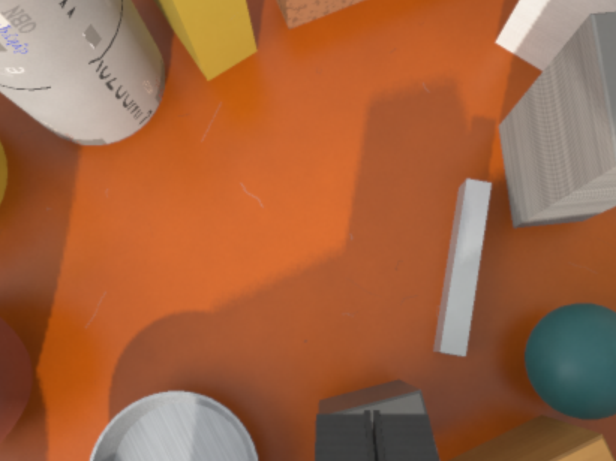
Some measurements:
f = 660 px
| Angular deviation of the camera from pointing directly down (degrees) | 10 |
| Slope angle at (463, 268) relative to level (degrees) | 0 |
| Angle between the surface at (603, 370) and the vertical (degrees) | 80 |
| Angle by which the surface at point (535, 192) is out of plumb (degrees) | 0 |
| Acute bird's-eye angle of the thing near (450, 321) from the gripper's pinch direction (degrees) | 80 |
